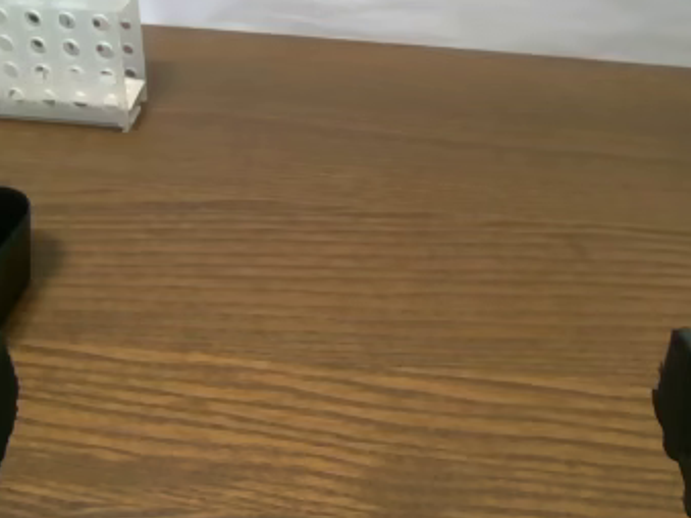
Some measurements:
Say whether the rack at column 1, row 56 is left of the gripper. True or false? True
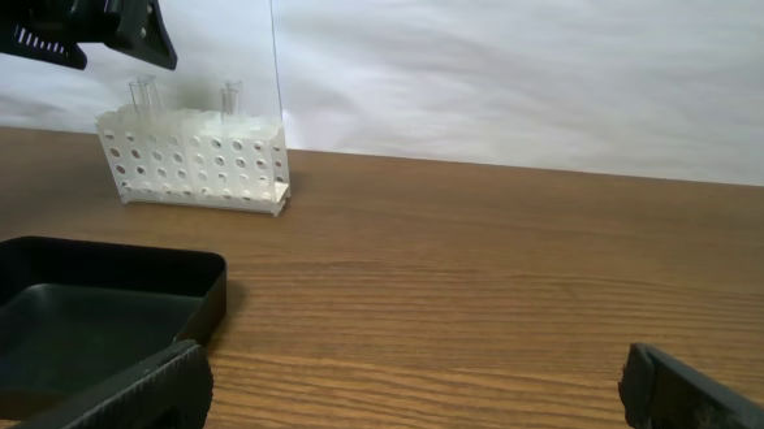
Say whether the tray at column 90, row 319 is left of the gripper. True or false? True
